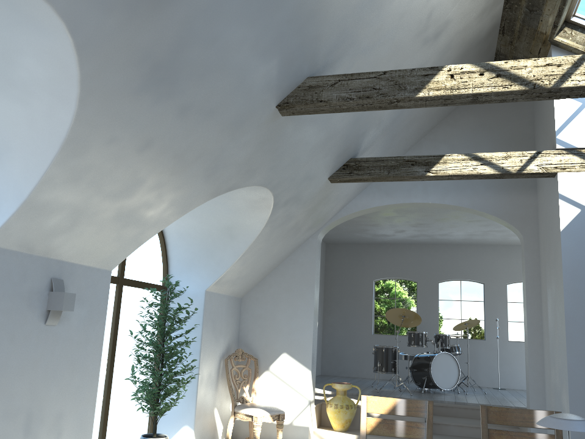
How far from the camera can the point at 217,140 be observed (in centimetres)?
405

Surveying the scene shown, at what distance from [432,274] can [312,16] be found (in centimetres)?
901

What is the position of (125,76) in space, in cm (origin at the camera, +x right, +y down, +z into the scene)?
(-92, -79, 298)

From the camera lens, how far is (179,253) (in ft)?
20.9

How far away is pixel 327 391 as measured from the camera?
8.58m

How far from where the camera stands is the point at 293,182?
5.54 metres

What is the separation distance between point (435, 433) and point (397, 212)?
3510 millimetres

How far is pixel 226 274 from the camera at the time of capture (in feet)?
20.7

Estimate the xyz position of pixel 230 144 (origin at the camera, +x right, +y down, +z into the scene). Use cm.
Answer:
(-48, -58, 421)

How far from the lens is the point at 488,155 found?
5.65 meters

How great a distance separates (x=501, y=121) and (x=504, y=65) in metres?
3.37

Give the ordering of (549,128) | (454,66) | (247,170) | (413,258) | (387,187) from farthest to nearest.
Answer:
(413,258), (387,187), (549,128), (247,170), (454,66)

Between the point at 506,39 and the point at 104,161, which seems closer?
the point at 104,161

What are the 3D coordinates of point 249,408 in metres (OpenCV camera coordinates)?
(-0.51, 2.23, 6.39)

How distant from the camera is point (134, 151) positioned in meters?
3.52

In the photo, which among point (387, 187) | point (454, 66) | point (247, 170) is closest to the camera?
point (454, 66)

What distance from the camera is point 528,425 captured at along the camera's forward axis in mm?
3304

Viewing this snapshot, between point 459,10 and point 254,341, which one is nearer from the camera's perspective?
point 459,10

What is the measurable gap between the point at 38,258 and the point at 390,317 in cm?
688

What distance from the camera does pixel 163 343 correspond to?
5352 millimetres

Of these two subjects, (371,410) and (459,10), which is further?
(459,10)

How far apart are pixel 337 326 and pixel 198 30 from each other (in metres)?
9.78

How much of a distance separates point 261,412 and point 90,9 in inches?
197
